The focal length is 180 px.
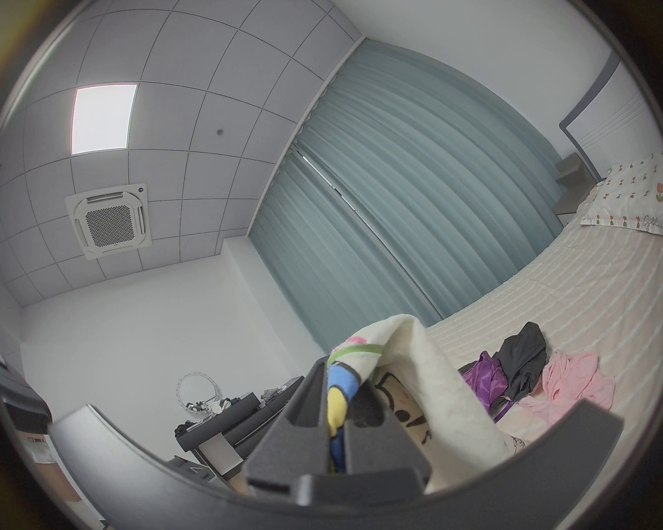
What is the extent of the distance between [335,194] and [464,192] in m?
1.201

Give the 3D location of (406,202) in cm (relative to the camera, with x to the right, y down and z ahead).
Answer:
(64.1, -53.5, 139.1)

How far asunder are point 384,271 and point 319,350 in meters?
1.552

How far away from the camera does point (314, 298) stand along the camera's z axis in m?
2.301

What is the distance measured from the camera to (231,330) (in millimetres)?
2263

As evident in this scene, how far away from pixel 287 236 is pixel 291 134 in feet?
4.345

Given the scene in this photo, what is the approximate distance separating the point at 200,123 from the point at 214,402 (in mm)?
2836

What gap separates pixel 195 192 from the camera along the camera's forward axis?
169.6cm

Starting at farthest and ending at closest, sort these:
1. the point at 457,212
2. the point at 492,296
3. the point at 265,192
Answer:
the point at 265,192 → the point at 457,212 → the point at 492,296

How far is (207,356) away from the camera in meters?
1.851

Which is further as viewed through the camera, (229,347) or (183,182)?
(229,347)

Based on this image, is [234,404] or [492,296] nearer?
[492,296]

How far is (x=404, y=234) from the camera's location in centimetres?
146.5

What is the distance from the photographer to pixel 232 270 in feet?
8.668

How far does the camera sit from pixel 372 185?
153.3 centimetres

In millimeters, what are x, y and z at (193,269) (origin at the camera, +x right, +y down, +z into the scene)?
(-2190, 67, 2427)

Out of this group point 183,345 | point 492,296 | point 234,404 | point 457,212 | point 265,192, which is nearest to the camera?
point 492,296

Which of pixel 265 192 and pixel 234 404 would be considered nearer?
pixel 234 404

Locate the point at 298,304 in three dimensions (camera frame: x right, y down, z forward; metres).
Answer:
(-0.471, 0.570, 2.532)

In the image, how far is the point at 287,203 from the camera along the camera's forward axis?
2.242 metres

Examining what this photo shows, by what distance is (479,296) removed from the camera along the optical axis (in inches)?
46.37

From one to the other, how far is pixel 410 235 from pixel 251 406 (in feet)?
7.741

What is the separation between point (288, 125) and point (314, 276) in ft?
6.168
